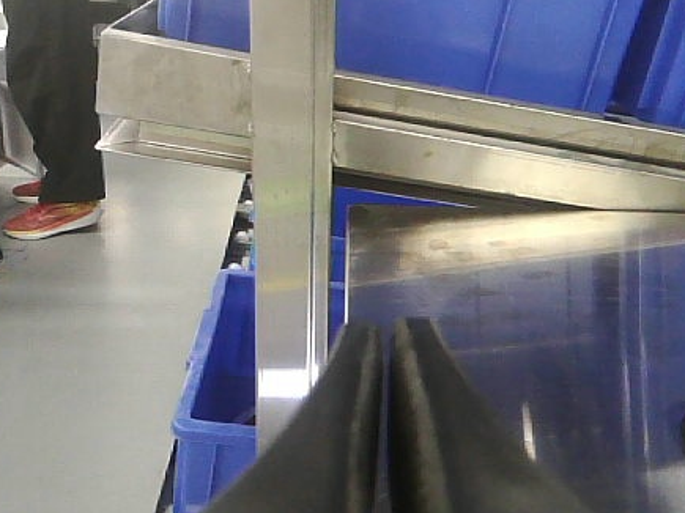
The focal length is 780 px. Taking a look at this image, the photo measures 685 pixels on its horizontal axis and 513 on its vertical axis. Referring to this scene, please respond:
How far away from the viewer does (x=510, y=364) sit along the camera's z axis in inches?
16.83

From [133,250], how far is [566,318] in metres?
1.979

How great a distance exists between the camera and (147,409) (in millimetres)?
1679

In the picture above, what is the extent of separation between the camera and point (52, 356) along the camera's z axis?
1.847 metres

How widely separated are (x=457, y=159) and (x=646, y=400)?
285 millimetres

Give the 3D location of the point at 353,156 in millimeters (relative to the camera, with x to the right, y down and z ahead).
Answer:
(9, -82, 632)

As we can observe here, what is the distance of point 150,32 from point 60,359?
1271 mm

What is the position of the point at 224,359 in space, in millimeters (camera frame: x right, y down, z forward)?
(-146, 127, 992)

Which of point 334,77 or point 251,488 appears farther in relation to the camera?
point 334,77

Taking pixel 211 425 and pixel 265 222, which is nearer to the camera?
pixel 265 222

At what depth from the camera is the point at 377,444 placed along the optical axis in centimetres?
11.0

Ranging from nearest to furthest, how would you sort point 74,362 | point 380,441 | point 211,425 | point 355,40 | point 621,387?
point 380,441 < point 621,387 < point 355,40 < point 211,425 < point 74,362

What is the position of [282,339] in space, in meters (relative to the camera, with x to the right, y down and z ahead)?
(-0.051, 0.071, 0.687)

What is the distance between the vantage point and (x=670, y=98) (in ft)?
2.341

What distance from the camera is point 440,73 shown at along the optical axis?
29.06 inches

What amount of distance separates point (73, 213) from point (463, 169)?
6.592 feet

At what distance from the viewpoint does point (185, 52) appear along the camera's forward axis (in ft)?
2.062

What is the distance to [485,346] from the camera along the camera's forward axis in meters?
0.442

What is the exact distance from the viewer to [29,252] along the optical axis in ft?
7.539

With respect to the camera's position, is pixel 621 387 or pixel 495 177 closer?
pixel 621 387

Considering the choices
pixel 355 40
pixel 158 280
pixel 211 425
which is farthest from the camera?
pixel 158 280

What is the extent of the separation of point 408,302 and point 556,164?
23.0 centimetres

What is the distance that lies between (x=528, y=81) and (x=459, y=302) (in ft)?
1.116
